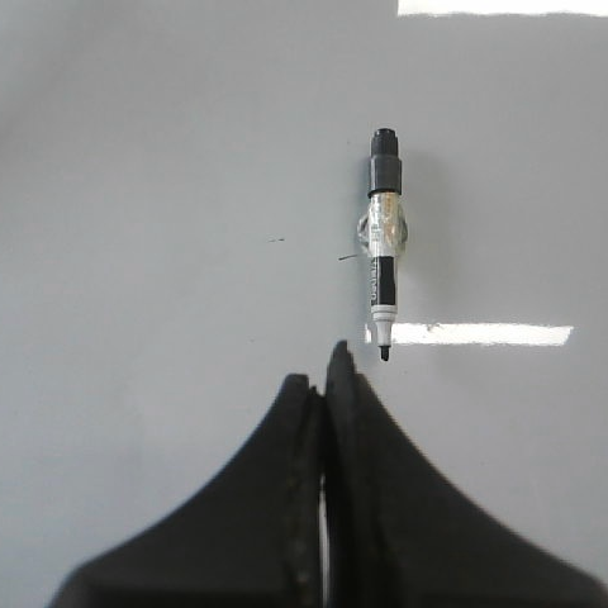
- gripper has to go right for the marker at (x=384, y=242)? True or false?
- True
